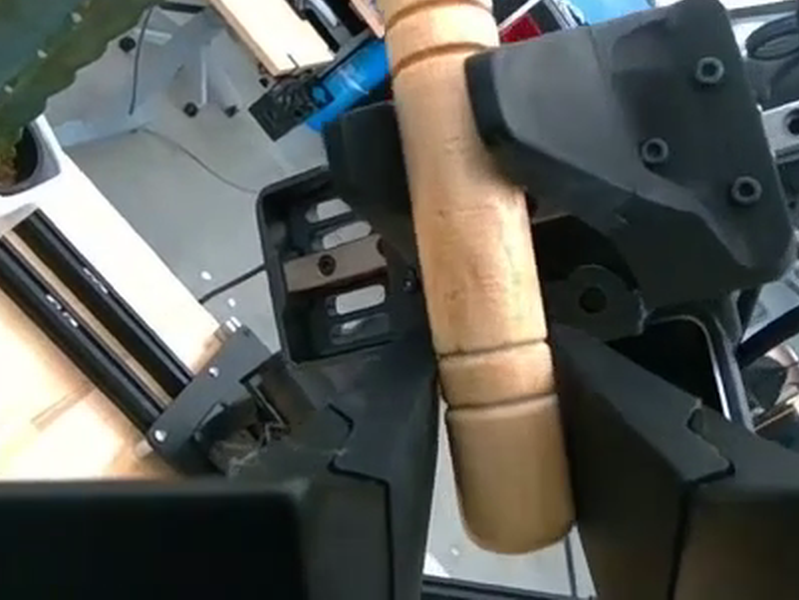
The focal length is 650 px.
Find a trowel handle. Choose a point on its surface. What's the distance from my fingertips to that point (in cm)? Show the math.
Where the fingertips would meet: pixel (497, 359), depth ≈ 11.0 cm
Trowel handle: pixel (463, 242), depth ≈ 9.1 cm
Forward = object depth - fingertip depth = 9.1 - 11.0 = -1.9 cm
Right of the fingertips ≈ -0.7 cm
Down from the fingertips ≈ -2.0 cm
Total distance = √(forward² + right² + down²) = √((-1.9)² + (-0.7)² + (-2.0)²) = 2.8 cm
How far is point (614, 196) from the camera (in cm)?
10.4
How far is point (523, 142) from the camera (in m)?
0.085
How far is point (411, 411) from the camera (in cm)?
7.6
